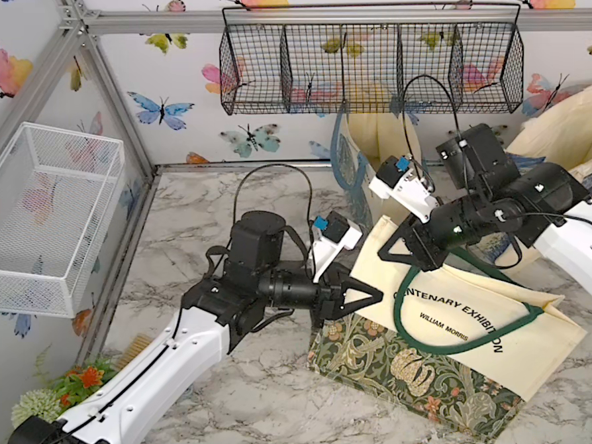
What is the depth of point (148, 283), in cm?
103.4
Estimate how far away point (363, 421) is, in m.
0.855
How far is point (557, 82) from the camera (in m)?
1.101
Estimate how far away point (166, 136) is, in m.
1.182
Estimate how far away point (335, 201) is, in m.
1.179
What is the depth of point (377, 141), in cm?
118.3
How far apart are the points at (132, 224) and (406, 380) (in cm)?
79.1
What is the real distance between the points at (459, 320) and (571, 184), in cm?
28.9
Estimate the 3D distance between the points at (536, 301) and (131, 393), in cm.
55.7
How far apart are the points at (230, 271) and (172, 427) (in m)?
0.399
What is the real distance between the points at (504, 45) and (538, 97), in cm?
21.0
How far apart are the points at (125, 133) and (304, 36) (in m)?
0.498
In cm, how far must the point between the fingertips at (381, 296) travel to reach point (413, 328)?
7.9
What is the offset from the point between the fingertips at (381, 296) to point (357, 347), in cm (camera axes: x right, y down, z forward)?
-3.4, 7.5, 0.6
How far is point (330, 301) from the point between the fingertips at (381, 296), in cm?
9.5
